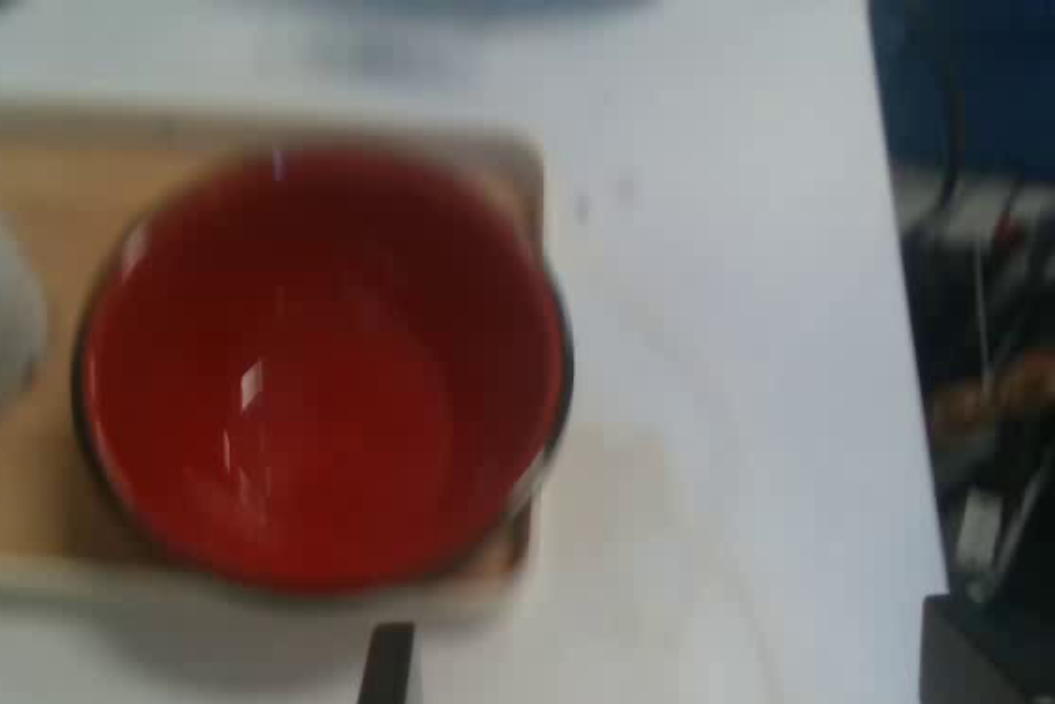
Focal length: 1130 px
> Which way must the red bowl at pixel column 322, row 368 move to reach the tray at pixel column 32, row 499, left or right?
left
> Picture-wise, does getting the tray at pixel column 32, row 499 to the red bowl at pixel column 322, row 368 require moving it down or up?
up
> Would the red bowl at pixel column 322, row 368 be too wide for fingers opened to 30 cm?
no
